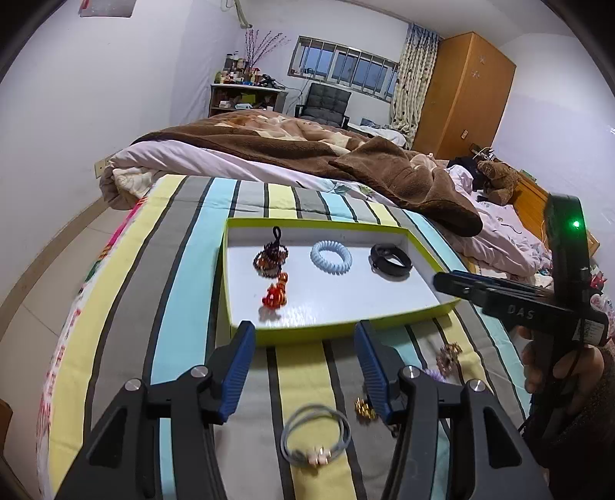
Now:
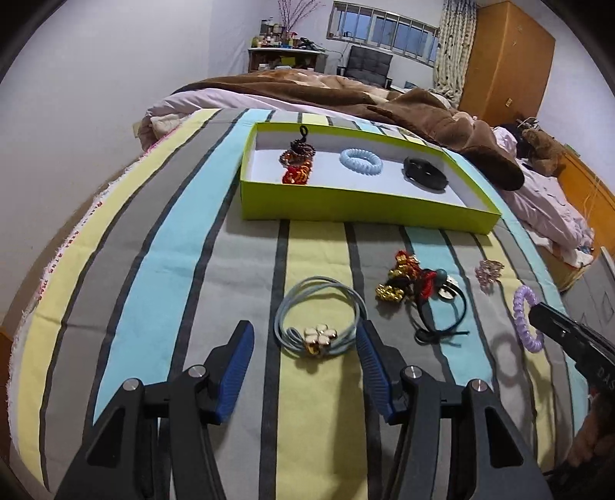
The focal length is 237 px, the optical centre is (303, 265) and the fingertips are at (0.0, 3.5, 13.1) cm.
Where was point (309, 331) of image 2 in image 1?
[310, 452]
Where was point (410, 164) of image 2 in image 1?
[378, 254]
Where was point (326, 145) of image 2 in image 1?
[296, 237]
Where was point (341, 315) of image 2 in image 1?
[330, 432]
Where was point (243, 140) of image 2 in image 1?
[215, 236]
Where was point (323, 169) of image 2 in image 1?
[297, 274]
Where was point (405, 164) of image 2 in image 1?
[372, 253]
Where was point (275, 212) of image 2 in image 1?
[262, 342]
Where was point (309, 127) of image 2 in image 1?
[282, 224]
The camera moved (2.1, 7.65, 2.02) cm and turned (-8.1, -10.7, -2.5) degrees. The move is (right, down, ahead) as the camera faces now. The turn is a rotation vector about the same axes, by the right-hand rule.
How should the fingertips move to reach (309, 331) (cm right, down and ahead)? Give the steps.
In image 1: (310, 452)
Lens distortion: too large to triangulate
Depth by eye: about 11.9 cm
Right of the camera = (x - centre x) * depth / focal length = (309 - 303) * 11.9 / 237 = 0.3 cm
Down from the camera = (y - centre y) * depth / focal length = (331 - 265) * 11.9 / 237 = 3.3 cm
Offset = (right, down, depth) - fingertips = (0.3, 3.3, 11.9) - (0.0, 3.5, 13.1) = (0.3, -0.2, -1.2) cm
Between the fingers? yes
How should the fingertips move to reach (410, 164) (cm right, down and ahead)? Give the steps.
In image 1: (378, 254)
Lens distortion: too large to triangulate
Depth by eye: about 25.0 cm
Right of the camera: about 13.1 cm
Down from the camera: about -12.3 cm
Offset = (right, down, depth) - fingertips = (13.1, -12.3, 25.0) - (0.0, 3.5, 13.1) = (13.1, -15.8, 11.9) cm
Between the fingers? no
